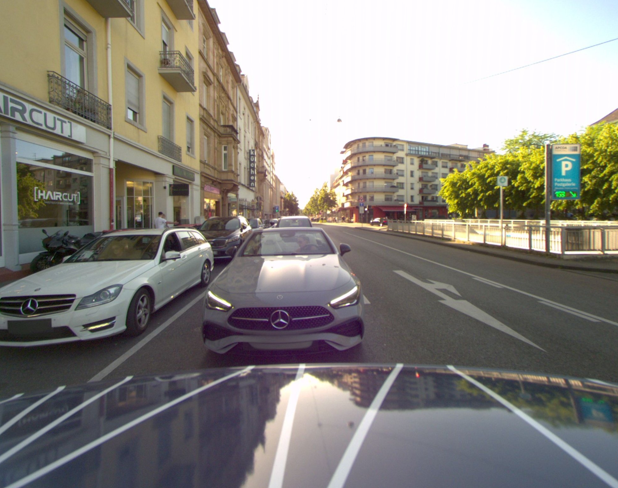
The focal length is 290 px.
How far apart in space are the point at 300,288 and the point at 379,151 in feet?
203

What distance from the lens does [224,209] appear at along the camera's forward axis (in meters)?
25.2

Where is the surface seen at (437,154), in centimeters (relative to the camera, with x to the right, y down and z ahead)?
(3020, -2110, 6705)

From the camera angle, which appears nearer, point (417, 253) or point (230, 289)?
point (230, 289)

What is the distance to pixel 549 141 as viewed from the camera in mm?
41906

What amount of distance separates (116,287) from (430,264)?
30.5 feet

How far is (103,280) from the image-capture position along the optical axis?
4010mm

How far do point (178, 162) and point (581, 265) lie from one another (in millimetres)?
17194

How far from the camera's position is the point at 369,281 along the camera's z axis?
24.5 feet

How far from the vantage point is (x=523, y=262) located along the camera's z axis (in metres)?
10.3

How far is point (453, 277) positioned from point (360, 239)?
488 inches

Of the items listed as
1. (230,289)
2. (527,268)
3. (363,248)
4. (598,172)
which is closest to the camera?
(230,289)

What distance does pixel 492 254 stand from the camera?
12.0 metres

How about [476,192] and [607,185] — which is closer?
[607,185]

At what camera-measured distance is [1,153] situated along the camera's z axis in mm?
6262

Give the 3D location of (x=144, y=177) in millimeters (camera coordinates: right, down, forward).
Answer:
(-7871, -3181, 13340)

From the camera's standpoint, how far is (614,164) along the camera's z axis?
58.4ft

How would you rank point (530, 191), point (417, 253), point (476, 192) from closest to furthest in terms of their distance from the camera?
point (417, 253) < point (530, 191) < point (476, 192)

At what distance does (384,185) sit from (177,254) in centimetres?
5902

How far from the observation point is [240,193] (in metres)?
31.0

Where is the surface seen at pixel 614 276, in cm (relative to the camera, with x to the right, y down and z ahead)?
(815, 83, 797)

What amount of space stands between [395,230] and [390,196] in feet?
125

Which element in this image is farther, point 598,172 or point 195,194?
point 598,172
